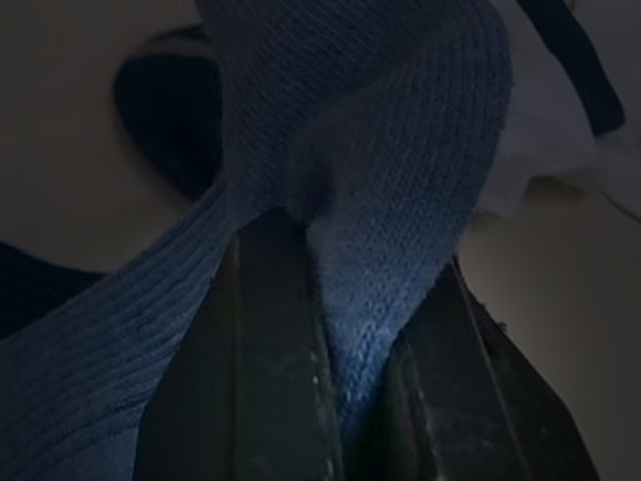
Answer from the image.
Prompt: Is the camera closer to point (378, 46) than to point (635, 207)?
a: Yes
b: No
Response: a: Yes

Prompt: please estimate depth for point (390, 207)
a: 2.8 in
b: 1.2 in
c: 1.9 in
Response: a: 2.8 in

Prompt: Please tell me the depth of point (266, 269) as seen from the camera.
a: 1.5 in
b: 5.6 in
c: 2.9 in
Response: c: 2.9 in

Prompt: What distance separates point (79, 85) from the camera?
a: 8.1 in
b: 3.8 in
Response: a: 8.1 in

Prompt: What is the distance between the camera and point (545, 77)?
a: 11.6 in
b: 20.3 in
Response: a: 11.6 in

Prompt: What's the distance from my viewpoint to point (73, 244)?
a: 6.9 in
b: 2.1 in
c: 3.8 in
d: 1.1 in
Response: a: 6.9 in

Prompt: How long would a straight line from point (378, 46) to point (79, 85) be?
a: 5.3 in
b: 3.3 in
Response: a: 5.3 in

